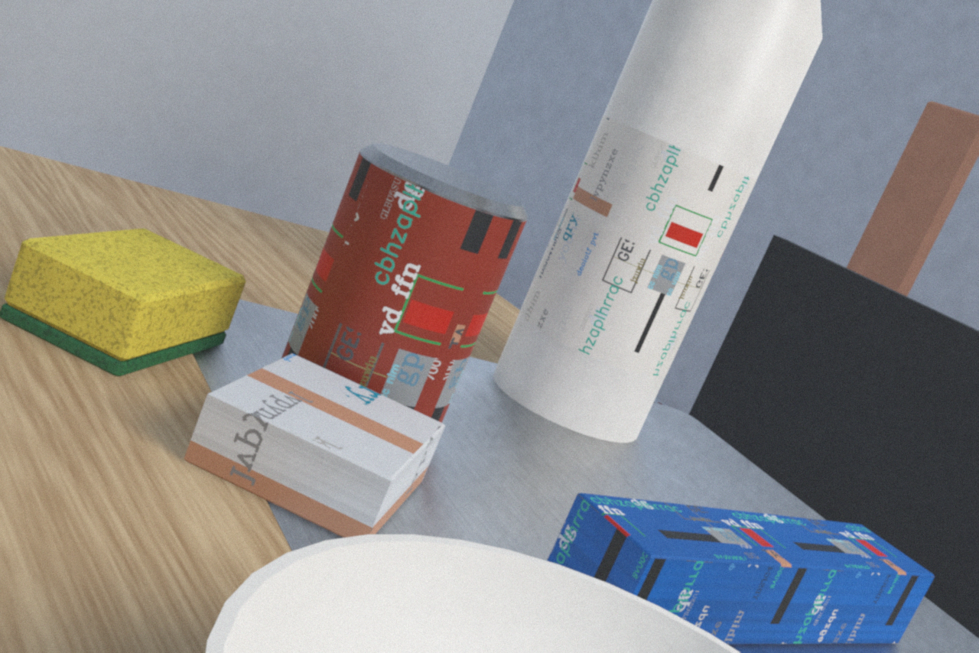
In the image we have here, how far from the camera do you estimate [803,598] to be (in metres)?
0.422

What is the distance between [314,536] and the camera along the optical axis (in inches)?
14.15

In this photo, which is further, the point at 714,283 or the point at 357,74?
the point at 714,283

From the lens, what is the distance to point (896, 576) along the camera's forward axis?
0.453m

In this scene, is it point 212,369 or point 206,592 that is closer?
point 206,592

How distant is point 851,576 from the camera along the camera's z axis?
1.424 feet

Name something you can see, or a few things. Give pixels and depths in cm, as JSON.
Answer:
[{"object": "sponge", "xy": [121, 297], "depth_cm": 41.1}]

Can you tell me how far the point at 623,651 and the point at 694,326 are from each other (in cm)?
445.8

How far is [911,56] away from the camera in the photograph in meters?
4.137

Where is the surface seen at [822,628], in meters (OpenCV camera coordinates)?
(0.130, 0.118, 0.438)

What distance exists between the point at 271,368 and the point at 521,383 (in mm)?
208

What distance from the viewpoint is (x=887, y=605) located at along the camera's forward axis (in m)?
0.459

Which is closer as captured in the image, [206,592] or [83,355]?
[206,592]

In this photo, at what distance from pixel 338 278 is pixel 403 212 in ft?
0.128

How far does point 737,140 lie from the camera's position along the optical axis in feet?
1.824

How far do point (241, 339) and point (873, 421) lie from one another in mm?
656

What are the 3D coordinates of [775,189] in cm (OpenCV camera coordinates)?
(114.2, -54.9, 447.5)

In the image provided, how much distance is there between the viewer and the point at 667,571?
0.369 meters
